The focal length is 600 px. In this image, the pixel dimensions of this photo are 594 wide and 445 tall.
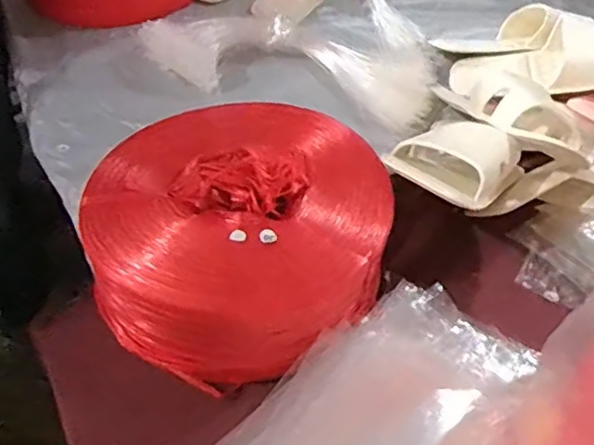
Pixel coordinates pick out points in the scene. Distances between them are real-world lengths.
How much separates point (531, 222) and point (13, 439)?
71.1 cm

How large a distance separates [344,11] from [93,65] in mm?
414

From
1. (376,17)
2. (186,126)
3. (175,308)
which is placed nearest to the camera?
(175,308)

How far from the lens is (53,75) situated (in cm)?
83.1

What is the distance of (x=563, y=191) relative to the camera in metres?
0.75

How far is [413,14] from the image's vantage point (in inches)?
40.05

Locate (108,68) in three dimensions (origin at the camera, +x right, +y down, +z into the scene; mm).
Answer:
(-259, -212, 822)

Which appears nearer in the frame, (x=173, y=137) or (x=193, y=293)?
(x=193, y=293)

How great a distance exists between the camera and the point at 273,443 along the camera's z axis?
0.49m

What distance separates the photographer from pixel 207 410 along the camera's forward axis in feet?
1.83

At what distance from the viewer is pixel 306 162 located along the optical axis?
57.7 centimetres

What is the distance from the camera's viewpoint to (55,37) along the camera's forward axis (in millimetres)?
866

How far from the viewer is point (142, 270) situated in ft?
1.62

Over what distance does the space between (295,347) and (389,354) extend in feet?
0.29

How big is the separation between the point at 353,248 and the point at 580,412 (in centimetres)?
21.1

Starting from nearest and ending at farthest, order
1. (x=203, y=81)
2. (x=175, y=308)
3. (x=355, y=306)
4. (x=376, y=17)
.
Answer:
(x=175, y=308), (x=355, y=306), (x=203, y=81), (x=376, y=17)

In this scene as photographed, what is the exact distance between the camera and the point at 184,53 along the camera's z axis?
2.705ft

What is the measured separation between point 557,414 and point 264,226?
0.905 feet

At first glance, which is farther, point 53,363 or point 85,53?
point 85,53

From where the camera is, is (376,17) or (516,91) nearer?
(516,91)

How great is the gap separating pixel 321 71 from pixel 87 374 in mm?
515

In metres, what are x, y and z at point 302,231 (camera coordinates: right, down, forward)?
(0.005, 0.008, 0.529)

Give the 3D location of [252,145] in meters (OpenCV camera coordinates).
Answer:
(-0.044, -0.077, 0.596)
